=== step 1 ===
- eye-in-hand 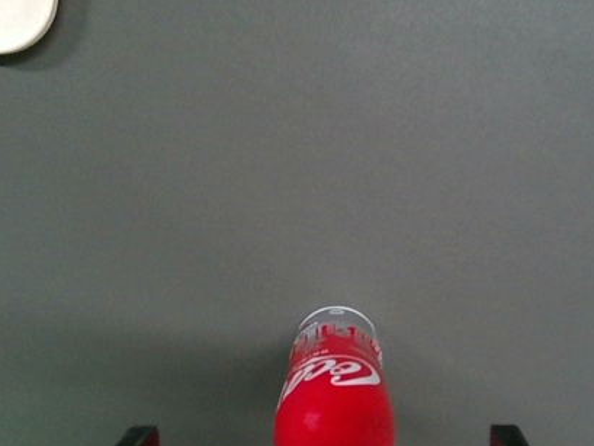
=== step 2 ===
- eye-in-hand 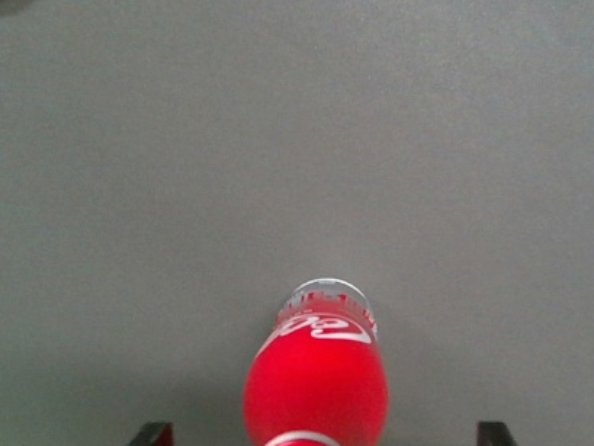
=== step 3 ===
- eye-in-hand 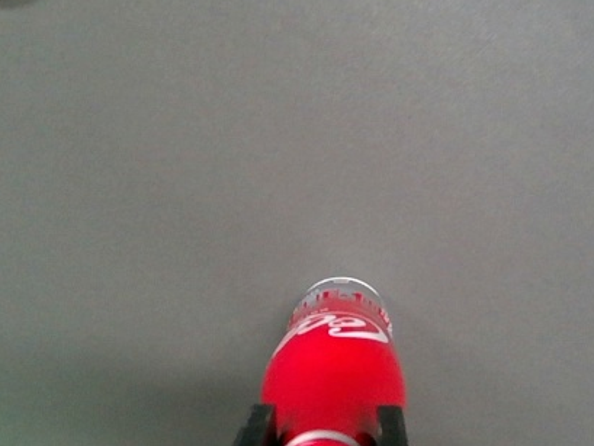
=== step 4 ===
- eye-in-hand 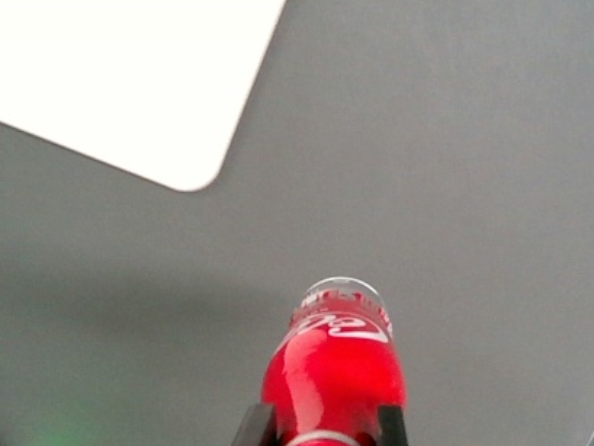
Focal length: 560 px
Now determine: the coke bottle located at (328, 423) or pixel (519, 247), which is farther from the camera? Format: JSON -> {"result": "pixel (519, 247)"}
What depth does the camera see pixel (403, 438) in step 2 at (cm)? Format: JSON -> {"result_cm": 30.6}
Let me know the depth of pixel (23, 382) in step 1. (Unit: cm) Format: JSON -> {"result_cm": 35.2}
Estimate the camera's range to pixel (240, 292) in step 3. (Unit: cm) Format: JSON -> {"result_cm": 30.7}
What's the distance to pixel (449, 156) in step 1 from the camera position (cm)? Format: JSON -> {"result_cm": 32.0}
